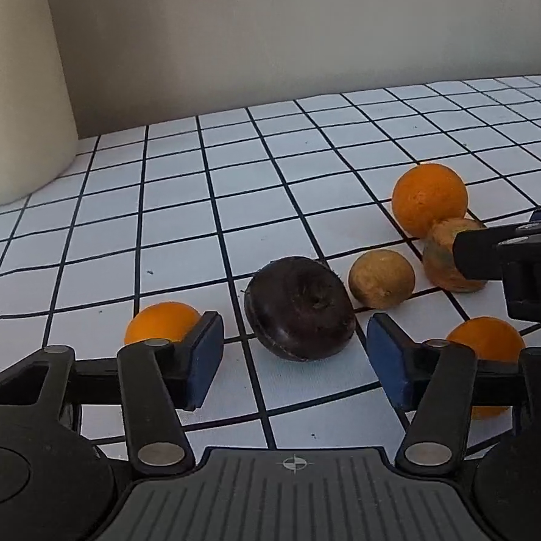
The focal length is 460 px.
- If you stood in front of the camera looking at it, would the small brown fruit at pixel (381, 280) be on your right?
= no
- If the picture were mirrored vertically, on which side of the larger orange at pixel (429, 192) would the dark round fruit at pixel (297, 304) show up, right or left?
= left
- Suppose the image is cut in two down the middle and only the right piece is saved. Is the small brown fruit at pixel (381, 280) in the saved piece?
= yes
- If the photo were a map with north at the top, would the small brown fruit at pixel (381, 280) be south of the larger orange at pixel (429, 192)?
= yes
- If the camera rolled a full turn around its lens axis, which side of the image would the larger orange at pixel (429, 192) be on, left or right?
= right
